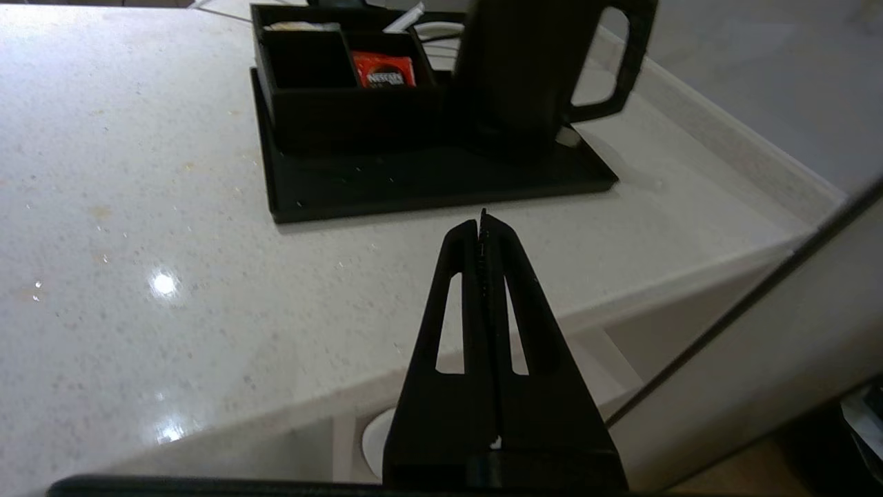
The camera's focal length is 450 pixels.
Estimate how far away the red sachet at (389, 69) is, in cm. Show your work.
Real span: about 6.2 cm
Opposite edges: (355, 69), (413, 69)
Span in pixels = 413 - 355 = 58 px
Distance = focal length * real span / span in pixels = 450 * 6.2 / 58 = 48.1 cm
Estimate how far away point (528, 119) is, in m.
0.44
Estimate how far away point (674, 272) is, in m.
0.40
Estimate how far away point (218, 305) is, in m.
0.30
